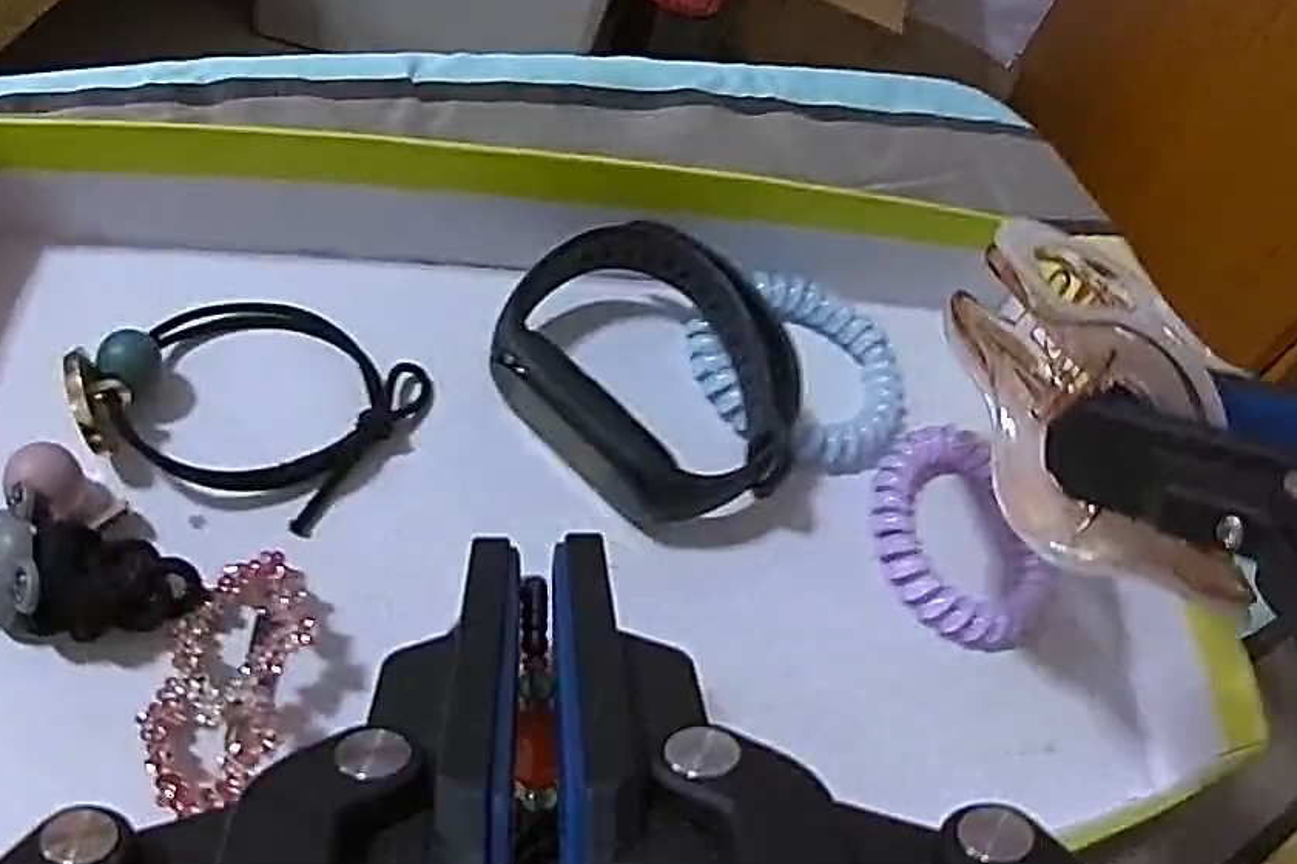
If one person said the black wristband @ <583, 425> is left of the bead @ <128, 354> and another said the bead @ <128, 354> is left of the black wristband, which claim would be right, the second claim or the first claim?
The second claim.
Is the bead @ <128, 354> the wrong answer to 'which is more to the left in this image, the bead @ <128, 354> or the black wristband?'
No.
